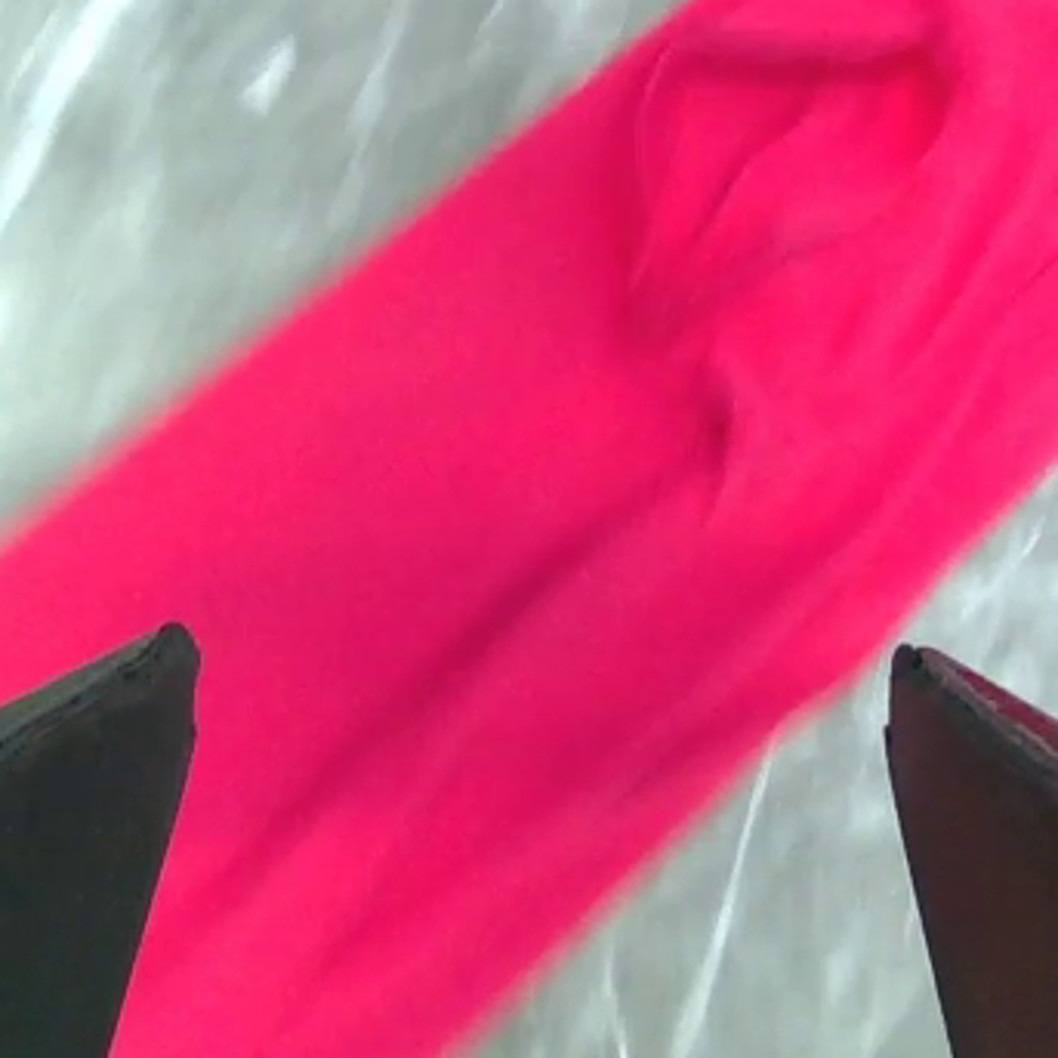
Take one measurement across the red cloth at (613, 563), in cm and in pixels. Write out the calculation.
True size ≈ 19.4 cm
Opposite edges: (361, 267), (764, 741)
Apparent size = √((764 − 361)² + (741 − 267)²) = 622 px
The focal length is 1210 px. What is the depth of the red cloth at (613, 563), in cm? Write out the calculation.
Depth = focal length × true size ÷ apparent size = 1210 × 19.4 ÷ 622 = 37.7 cm
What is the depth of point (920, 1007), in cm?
43.4
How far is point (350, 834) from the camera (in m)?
0.341
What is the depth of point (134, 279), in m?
0.309
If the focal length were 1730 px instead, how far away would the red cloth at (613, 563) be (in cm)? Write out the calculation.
Depth = focal length × true size ÷ apparent size = 1730 × 19.4 ÷ 622 = 54.0 cm
